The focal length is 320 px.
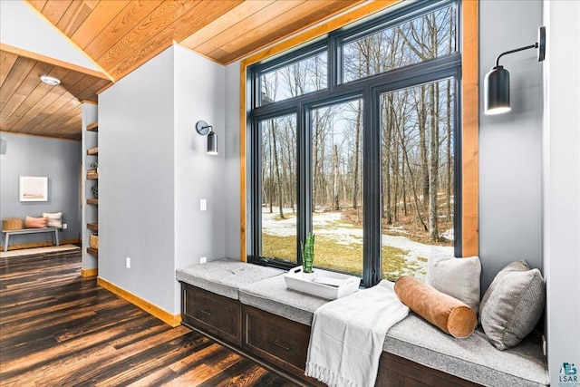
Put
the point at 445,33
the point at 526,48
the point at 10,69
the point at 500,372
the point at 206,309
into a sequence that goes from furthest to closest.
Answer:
the point at 10,69 → the point at 206,309 → the point at 445,33 → the point at 526,48 → the point at 500,372

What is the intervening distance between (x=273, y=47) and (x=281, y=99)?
18.1 inches

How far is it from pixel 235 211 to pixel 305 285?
1.35 metres

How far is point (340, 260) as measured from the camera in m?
2.60

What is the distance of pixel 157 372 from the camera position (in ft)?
6.97

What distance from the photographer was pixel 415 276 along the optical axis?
2201 mm

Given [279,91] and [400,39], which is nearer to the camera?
[400,39]

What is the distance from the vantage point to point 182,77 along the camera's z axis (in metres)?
2.96

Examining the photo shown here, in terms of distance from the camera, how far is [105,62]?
11.5 ft

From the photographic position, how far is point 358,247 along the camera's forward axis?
2480 millimetres

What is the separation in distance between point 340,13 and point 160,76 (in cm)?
177

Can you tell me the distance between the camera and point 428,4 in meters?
2.14

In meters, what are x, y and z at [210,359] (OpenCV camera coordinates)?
(-0.57, 1.20, 2.30)

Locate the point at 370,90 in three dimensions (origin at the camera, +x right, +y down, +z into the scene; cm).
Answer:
(60, -78, 238)

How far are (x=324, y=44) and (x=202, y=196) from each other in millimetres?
1785

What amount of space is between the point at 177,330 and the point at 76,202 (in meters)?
6.49

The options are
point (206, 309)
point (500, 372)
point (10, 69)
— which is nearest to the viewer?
point (500, 372)

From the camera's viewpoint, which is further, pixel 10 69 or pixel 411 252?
pixel 10 69

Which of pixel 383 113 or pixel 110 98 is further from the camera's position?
pixel 110 98

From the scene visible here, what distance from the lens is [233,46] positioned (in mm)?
2975

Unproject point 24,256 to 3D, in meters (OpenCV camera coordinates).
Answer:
(-4.94, 1.18, 5.89)

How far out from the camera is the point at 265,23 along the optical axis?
2.60 metres

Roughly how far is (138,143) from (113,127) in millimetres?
710
